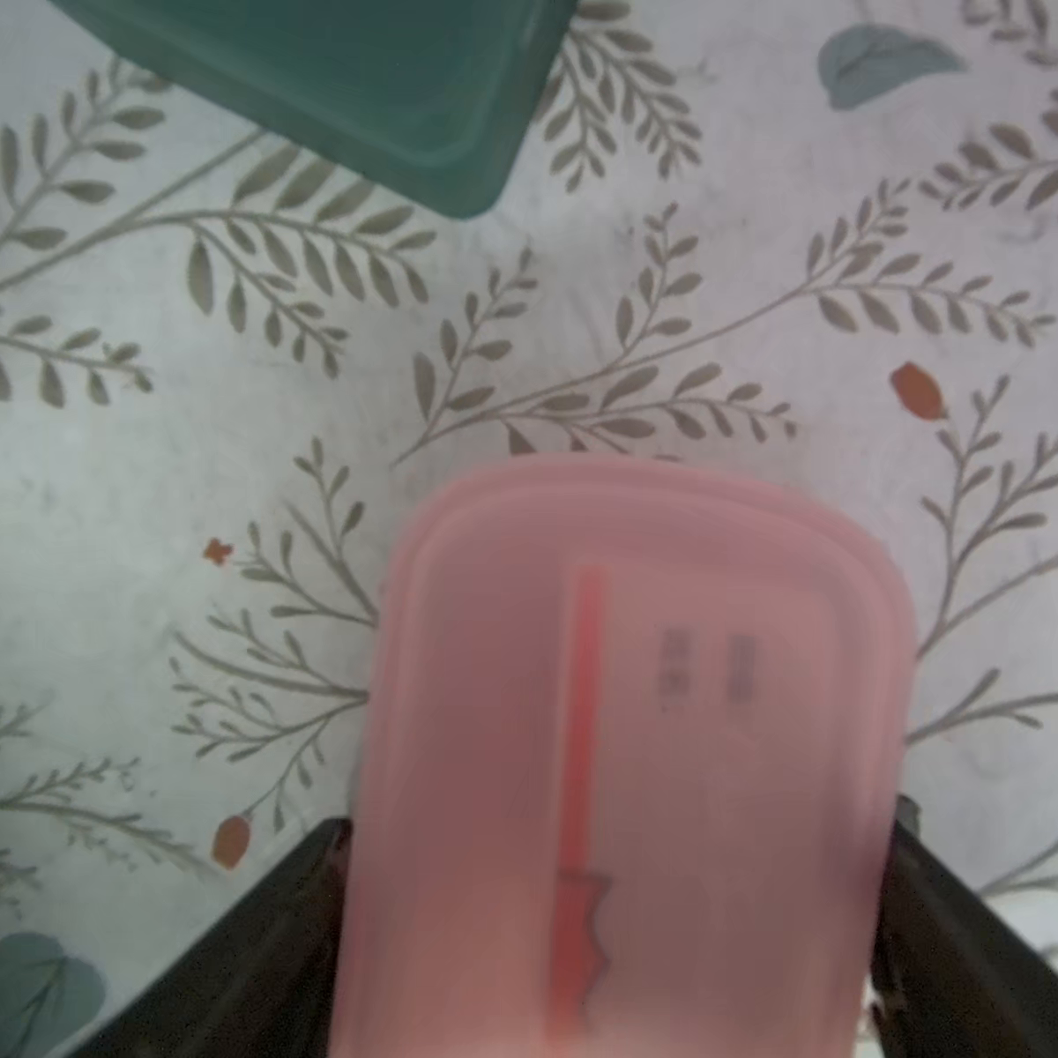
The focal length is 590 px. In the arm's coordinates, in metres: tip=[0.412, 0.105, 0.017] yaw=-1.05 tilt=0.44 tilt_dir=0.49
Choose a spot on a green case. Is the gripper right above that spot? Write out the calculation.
Green case: at (405, 85)
Spot straight below the gripper: (610, 838)
Error right in the image ~ -0.027 m
Error up in the image ~ 0.102 m
Image right, in the arm's axes = (cos(yaw), sin(yaw)) = (cos(-1.05), sin(-1.05)) = (0.498, -0.867)
Image up, in the arm's axes = (-sin(yaw), cos(yaw)) = (0.867, 0.498)
Move = error right * image right + error up * image up = -0.027 * (0.498, -0.867) + 0.102 * (0.867, 0.498) = (0.075, 0.074) m
Goal = tip + move = (0.412, 0.105) + (0.075, 0.074) = (0.487, 0.179) m
Length of the move = sqrt(0.075**2 + 0.074**2) = 0.105 m
Lined up (within 0.02 m)? 0.105 >= 0.02, so no
